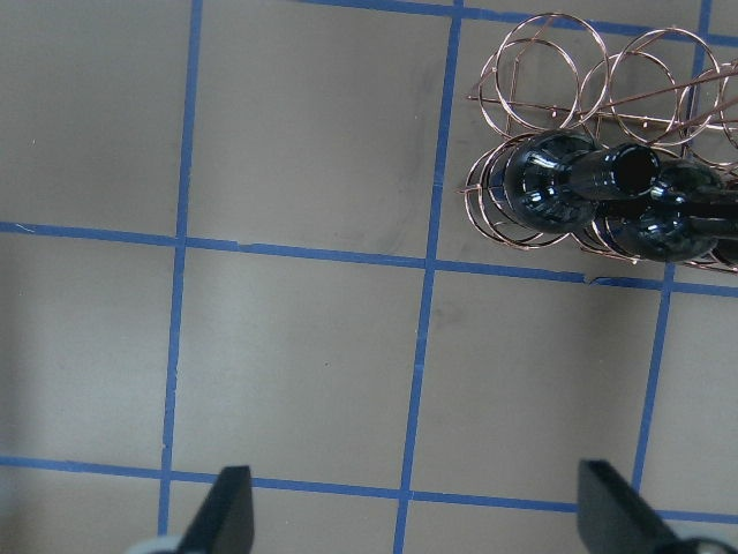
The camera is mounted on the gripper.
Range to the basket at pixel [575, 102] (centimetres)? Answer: 46.6 cm.
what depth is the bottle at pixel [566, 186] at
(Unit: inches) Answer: 12.7 in.
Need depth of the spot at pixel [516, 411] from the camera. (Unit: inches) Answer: 21.4 in.
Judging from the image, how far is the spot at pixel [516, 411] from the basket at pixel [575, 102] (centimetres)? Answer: 30.0 cm.
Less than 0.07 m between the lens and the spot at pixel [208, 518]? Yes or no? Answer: No.
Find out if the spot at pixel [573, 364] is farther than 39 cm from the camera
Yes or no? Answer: Yes.
